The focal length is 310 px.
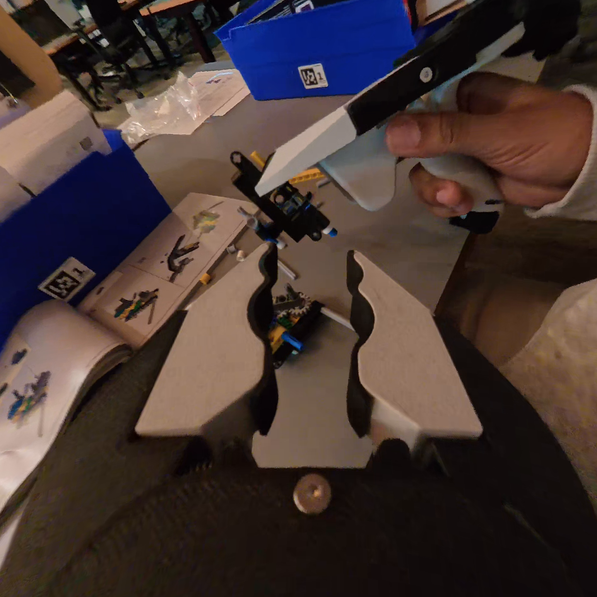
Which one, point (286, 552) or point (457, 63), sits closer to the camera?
point (286, 552)

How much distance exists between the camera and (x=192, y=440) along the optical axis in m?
0.065

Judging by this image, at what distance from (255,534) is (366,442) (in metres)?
0.142

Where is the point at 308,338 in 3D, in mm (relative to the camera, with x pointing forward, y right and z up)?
(225, 9, -28)

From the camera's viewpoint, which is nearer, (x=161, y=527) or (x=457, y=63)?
(x=161, y=527)

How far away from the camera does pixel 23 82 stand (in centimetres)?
38.1

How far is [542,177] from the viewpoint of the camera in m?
0.155

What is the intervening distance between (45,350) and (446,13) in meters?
0.516

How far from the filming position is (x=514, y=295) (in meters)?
0.199

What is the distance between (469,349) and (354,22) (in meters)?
0.403

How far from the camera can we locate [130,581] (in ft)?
0.148

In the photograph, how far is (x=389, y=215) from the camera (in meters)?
0.262

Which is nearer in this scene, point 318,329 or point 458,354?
point 458,354

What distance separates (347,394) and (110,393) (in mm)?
141

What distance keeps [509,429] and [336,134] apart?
14.0 cm

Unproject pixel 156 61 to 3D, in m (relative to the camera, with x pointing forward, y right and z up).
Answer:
(3.722, -1.689, 2.863)

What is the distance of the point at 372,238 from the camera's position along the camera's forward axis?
0.256 m

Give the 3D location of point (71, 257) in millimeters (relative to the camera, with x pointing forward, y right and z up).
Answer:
(321, -221, 42)

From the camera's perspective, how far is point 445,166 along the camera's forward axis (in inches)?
6.79

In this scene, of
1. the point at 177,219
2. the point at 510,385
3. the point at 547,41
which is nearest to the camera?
the point at 510,385

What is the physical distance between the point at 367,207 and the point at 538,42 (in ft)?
0.423

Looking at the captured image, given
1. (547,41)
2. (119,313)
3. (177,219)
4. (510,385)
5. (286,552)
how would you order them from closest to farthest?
1. (286,552)
2. (510,385)
3. (547,41)
4. (119,313)
5. (177,219)

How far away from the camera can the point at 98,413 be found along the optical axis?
70 millimetres
